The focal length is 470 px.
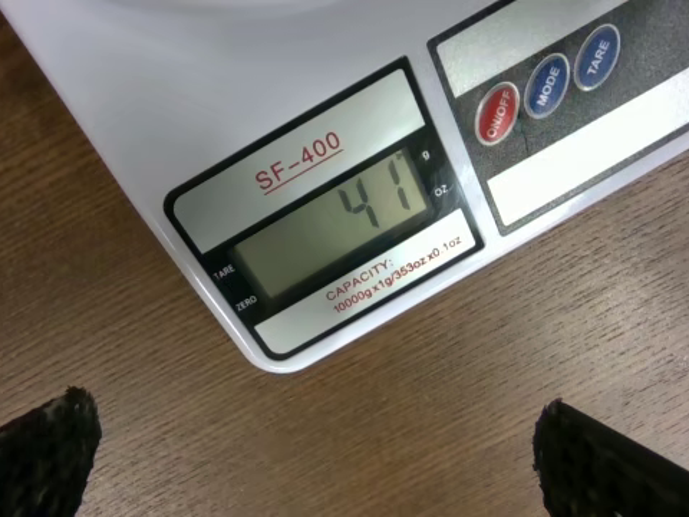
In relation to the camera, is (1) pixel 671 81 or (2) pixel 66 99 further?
(1) pixel 671 81

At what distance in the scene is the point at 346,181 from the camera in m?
0.12

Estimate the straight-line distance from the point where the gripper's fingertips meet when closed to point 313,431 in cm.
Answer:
6.7

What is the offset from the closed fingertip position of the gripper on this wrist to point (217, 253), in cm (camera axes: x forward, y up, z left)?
(2.2, 3.5, 2.7)

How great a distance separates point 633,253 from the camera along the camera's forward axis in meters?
0.16

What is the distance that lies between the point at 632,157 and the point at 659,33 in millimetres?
31

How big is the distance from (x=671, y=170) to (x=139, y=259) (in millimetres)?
169

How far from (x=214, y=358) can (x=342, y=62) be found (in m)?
0.10

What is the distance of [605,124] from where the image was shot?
12.7 centimetres

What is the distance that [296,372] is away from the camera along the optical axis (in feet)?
0.49

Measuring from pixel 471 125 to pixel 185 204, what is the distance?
0.07 metres

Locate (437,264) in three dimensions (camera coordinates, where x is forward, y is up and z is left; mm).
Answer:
(131, -2, -26)

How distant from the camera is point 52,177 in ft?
0.41

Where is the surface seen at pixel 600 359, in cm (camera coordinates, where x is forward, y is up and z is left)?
(16.7, -3.6, -9.0)

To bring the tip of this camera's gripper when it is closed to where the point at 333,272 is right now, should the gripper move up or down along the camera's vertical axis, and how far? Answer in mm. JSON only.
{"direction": "up", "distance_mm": 30}

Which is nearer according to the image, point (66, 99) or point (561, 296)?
point (66, 99)

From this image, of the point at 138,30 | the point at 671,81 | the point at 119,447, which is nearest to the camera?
the point at 138,30

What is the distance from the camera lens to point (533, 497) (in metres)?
0.18

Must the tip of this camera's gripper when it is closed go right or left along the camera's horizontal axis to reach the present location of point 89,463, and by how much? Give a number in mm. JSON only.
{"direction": "left", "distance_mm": 47}

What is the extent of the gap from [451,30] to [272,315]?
84mm

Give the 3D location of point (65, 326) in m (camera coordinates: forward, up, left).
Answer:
(0.135, -0.020, 0.084)

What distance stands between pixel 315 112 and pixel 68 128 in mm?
69

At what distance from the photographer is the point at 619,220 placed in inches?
6.10

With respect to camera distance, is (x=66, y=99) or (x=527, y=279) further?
(x=527, y=279)

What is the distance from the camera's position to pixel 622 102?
12.6cm

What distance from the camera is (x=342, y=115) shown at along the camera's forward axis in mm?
112

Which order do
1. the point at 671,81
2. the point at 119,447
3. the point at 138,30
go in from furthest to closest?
the point at 119,447
the point at 671,81
the point at 138,30
